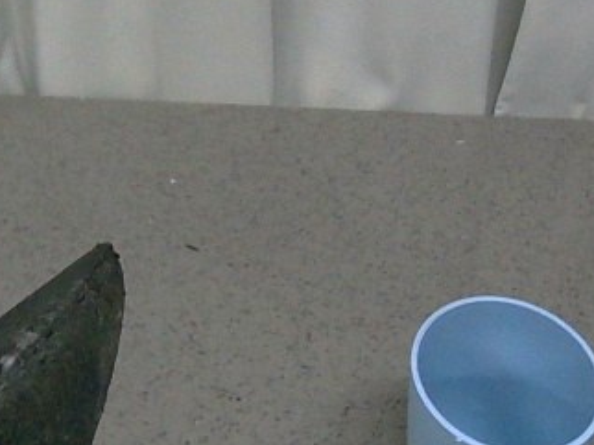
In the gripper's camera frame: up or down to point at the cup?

down

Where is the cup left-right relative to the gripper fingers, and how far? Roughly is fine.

right 6 cm

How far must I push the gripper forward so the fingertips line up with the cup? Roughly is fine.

16 cm

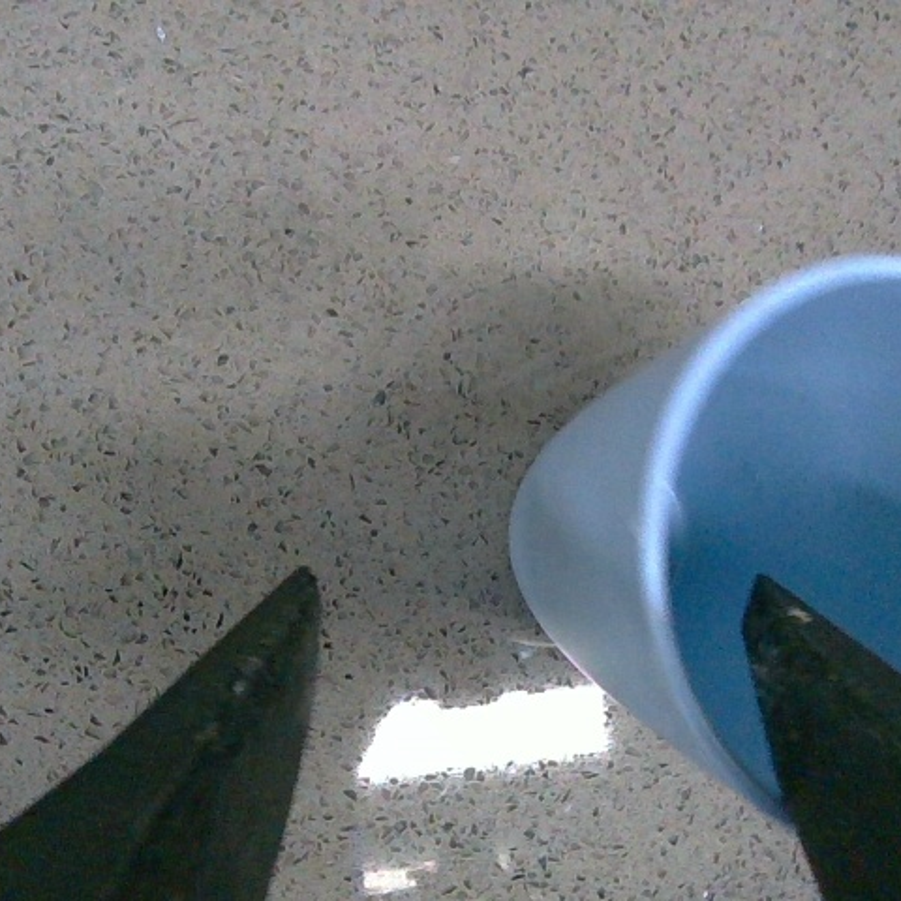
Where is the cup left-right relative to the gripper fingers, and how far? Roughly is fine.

right 6 cm

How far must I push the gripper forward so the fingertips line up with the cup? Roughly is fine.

5 cm

